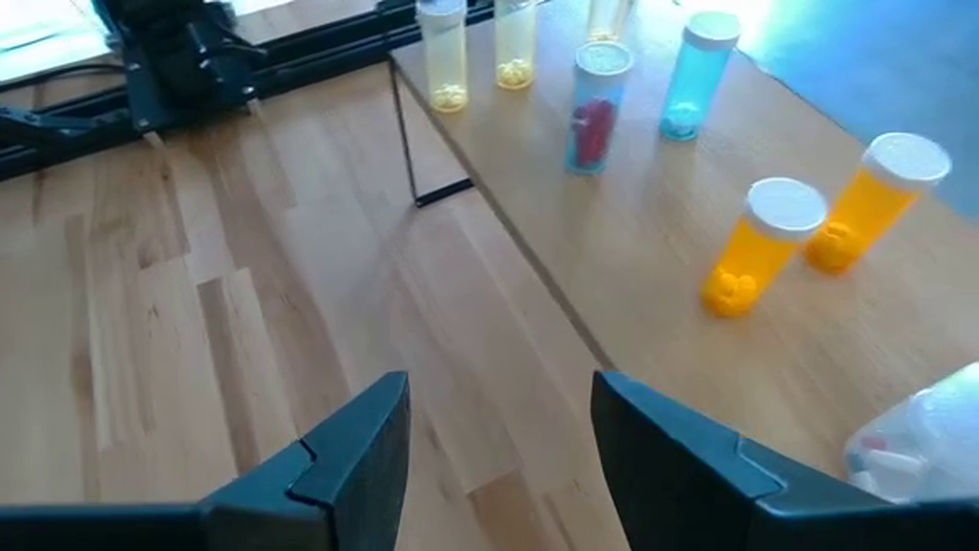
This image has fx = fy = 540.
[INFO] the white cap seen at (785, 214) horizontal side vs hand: Right
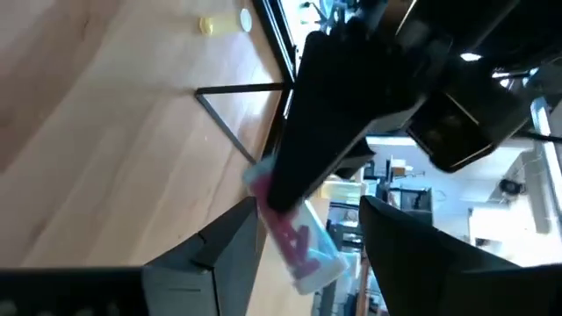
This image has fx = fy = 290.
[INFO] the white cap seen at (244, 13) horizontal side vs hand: Left
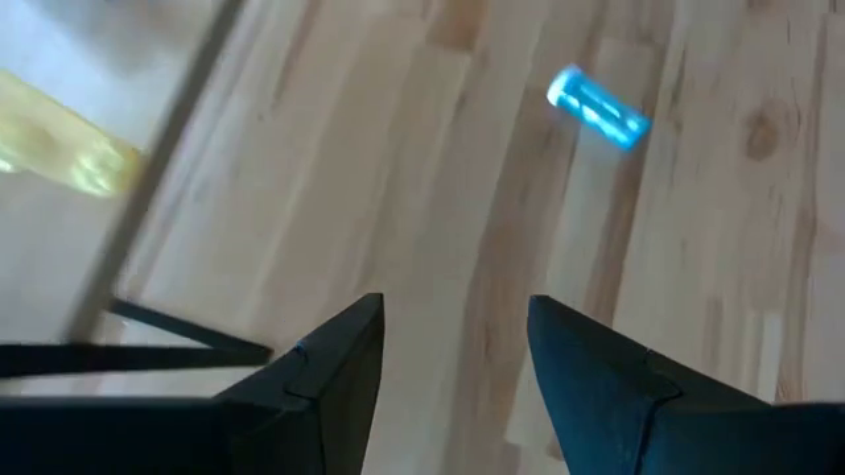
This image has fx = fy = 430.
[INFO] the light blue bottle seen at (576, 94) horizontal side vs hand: Right
